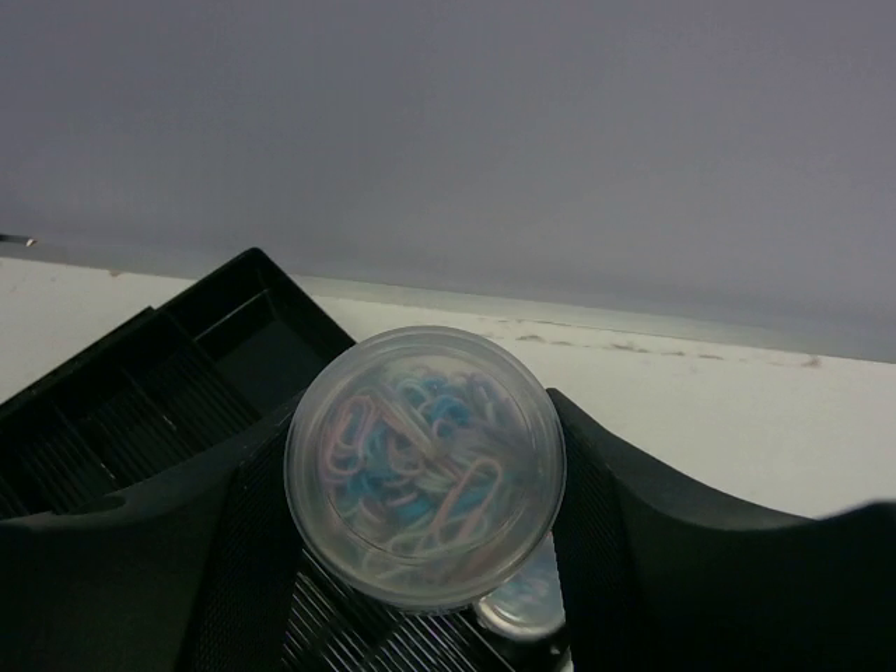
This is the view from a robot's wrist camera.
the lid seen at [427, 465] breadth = 0.057m
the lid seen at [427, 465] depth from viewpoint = 0.110m
